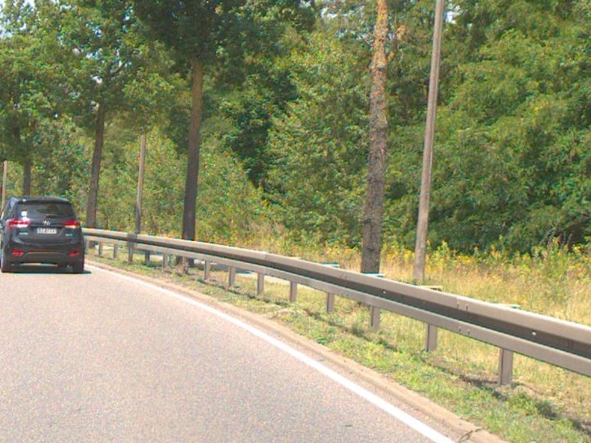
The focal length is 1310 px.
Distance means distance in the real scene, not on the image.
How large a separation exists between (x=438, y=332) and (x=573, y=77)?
25.6 metres

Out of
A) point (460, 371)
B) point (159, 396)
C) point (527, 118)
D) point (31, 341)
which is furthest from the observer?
point (527, 118)

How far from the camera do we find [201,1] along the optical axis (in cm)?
2795

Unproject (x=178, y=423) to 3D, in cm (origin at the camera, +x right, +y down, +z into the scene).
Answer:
(-84, 138, 936)

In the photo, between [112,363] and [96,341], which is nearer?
[112,363]

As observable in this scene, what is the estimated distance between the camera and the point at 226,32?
92.4ft

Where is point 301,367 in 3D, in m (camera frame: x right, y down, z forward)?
(0.05, 1.30, 12.32)

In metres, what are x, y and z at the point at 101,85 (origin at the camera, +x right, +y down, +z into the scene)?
(-5.94, -3.96, 39.73)

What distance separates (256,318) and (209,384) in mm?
5701

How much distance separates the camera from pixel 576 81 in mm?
34874

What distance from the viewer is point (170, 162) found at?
2308 inches

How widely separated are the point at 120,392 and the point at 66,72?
31513 millimetres

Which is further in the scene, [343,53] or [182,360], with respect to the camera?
[343,53]

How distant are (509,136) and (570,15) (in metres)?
8.36

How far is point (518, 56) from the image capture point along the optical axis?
1502 inches

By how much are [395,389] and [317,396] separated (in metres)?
0.68

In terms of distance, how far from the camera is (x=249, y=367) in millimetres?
12421

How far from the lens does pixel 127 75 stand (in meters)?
41.3

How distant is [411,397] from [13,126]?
141ft

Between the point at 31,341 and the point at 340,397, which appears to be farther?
the point at 31,341

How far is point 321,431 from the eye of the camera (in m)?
9.08

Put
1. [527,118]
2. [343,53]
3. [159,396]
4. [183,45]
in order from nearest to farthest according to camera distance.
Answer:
1. [159,396]
2. [183,45]
3. [527,118]
4. [343,53]

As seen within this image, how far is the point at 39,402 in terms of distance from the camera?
1010 centimetres
